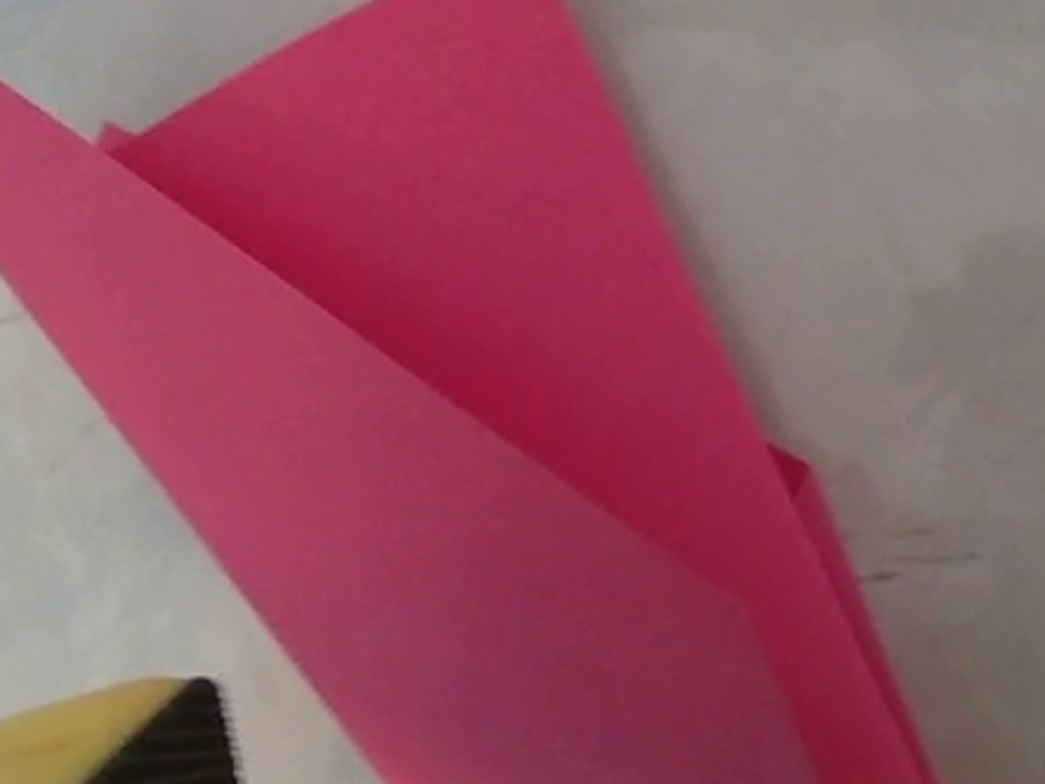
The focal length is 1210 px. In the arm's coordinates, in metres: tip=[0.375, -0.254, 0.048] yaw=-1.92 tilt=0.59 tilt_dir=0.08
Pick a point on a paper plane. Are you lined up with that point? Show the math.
Paper plane: at (481, 435)
Where the gripper would land: (679, 699)
Gap right in the picture ≈ -0.018 m
Gap up in the picture ≈ 0.023 m
Picture right, in the arm's axes = (cos(yaw), sin(yaw)) = (cos(-1.92), sin(-1.92)) = (-0.342, -0.940)
Picture up, in the arm's axes = (-sin(yaw), cos(yaw)) = (0.940, -0.342)
Move = gap right × picture right + gap up × picture up = -0.018 × (-0.342, -0.940) + 0.023 × (0.940, -0.342) = (0.028, 0.009) m
Target = tip + move = (0.375, -0.254) + (0.028, 0.009) = (0.403, -0.245) m
Distance to move = √(0.028² + 0.009²) = 0.029 m
Lined up (within 0.02 m)? 0.029 ≥ 0.02, so no
